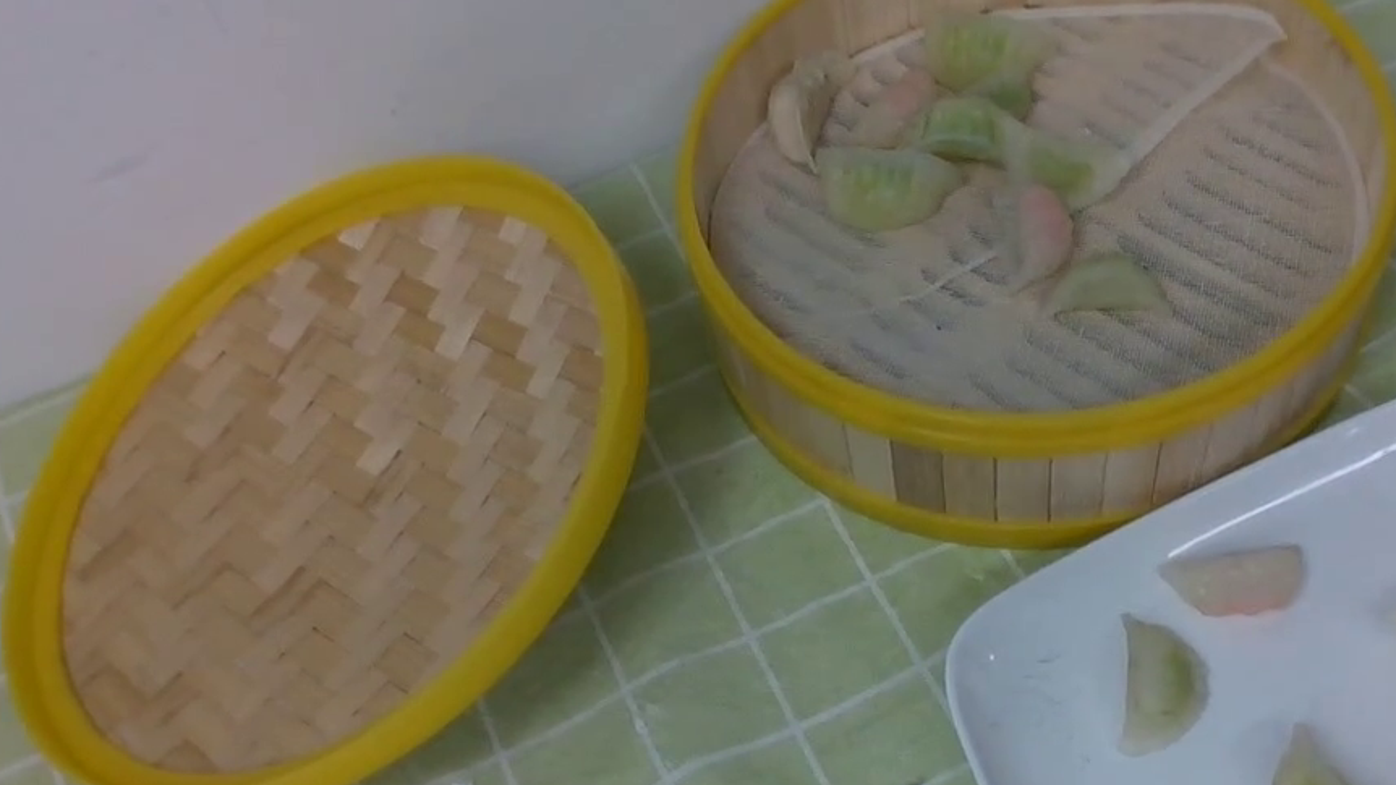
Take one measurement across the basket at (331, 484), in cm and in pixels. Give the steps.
True size ≈ 25.8 cm
Edges: (54, 763), (593, 225)
Apparent size = √((593 - 54)² + (763 - 225)²) = 762 px
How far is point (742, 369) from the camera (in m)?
0.527
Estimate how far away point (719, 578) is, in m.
0.531
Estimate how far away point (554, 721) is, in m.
0.508
